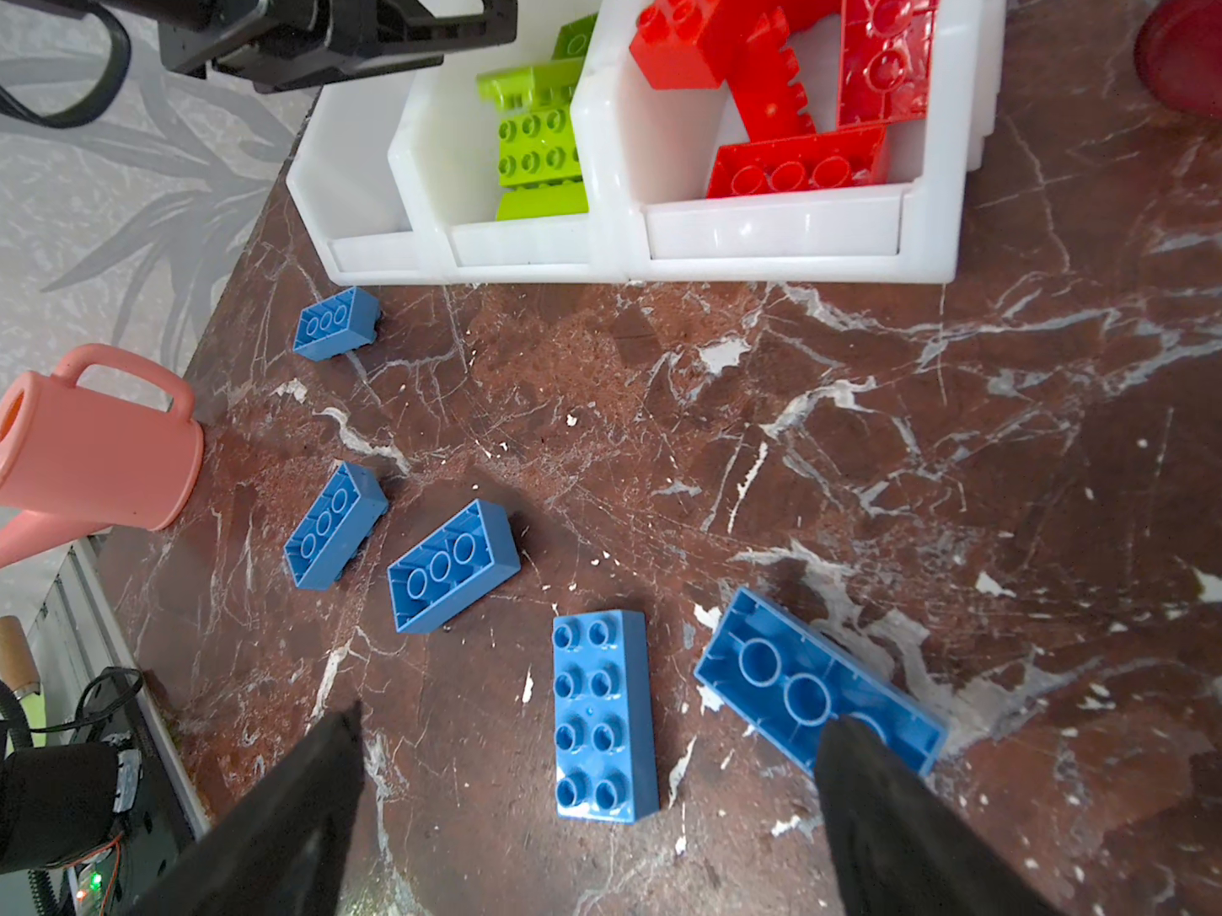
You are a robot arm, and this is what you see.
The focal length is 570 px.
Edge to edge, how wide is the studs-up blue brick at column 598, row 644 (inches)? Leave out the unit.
1.4

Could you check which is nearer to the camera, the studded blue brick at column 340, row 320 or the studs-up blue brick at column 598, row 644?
studs-up blue brick

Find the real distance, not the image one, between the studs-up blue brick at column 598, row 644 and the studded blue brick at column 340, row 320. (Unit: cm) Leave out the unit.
27.8

